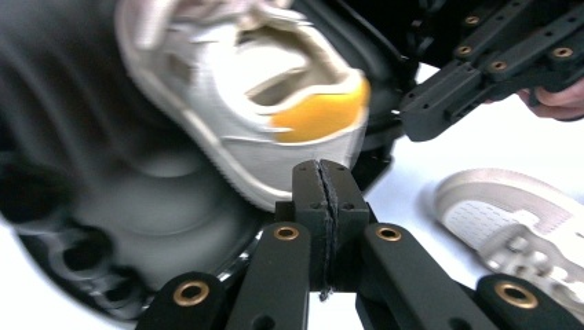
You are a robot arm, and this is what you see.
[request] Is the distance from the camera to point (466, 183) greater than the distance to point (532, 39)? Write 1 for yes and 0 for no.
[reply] 1
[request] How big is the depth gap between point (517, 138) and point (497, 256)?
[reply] The gap is 0.138 m.
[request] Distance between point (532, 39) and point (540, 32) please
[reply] The distance is about 0.005 m.
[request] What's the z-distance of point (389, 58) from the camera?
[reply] Maybe 0.260 m.
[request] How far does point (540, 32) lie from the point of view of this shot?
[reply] It's 0.138 m away.
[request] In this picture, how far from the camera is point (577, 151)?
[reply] About 0.349 m.
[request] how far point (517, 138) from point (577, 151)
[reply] It's about 0.063 m.
